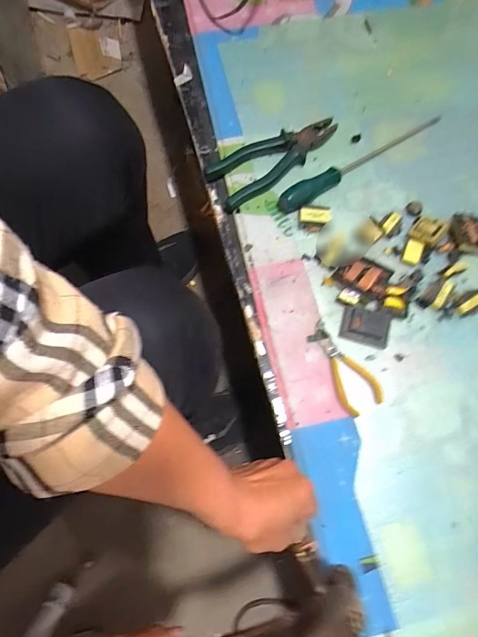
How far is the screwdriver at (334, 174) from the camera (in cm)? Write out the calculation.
Edges: (277, 202), (439, 120)
Physical size across the view ≈ 25.5 cm
Apparent size = √((439 − 277)² + (202 − 120)²) = 182 px
Focal length ≈ 370 px
Distance = focal length × physical size / apparent size = 370 × 25.5 / 182 = 51.8 cm
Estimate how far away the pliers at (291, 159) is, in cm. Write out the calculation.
Edges: (225, 201), (334, 132)
Physical size across the view ≈ 18.2 cm
Apparent size = √((334 − 225)² + (201 − 132)²) = 129 px
Distance = focal length × physical size / apparent size = 370 × 18.2 / 129 = 52.2 cm
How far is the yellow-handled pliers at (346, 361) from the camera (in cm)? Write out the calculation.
Edges: (313, 332), (360, 414)
Physical size across the view ≈ 11.2 cm
Apparent size = √((360 − 313)² + (414 − 332)²) = 95 px
Distance = focal length × physical size / apparent size = 370 × 11.2 / 95 = 43.6 cm
